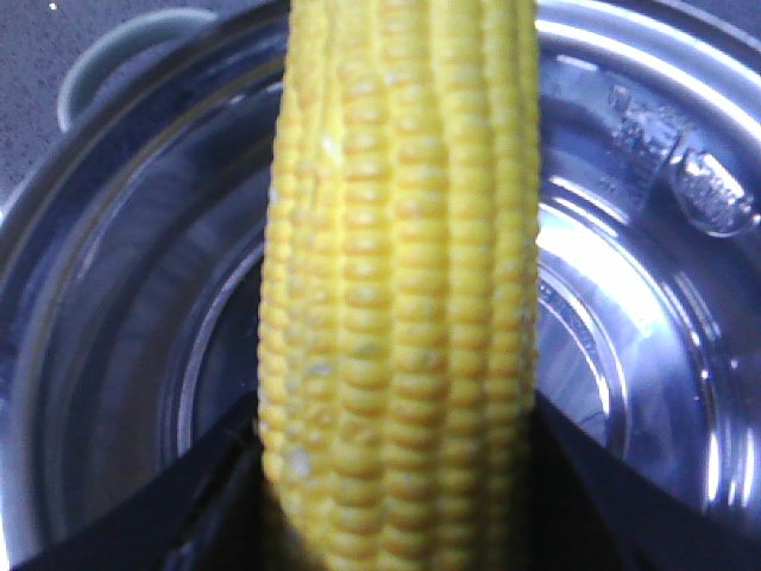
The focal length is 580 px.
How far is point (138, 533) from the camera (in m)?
0.066
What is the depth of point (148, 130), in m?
0.172
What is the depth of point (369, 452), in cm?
7.8
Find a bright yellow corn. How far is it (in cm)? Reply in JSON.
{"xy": [400, 286], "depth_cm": 7.9}
